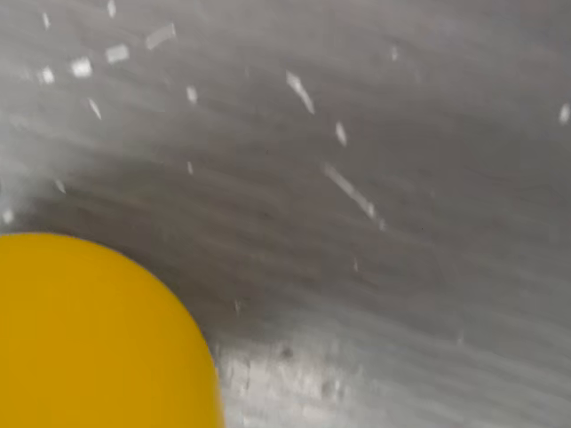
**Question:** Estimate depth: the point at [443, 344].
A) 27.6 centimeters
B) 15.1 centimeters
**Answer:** B

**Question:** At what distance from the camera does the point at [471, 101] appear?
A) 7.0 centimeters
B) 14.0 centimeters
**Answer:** B

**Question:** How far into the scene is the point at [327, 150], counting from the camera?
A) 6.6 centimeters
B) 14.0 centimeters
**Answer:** B

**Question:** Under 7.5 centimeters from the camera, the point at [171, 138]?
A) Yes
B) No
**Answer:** B

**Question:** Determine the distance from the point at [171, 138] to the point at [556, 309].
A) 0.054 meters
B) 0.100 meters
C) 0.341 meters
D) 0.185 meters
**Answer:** B

